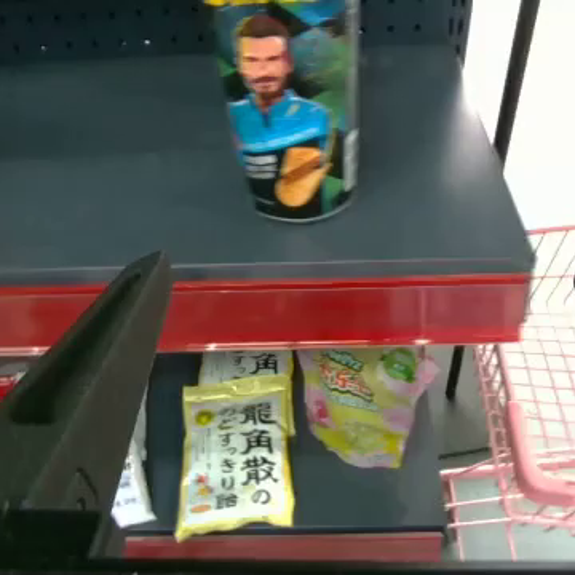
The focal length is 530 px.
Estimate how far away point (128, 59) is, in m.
0.454
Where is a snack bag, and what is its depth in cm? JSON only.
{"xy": [233, 484], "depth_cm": 53.5}
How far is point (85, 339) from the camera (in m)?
0.091
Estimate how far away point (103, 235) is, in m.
0.285
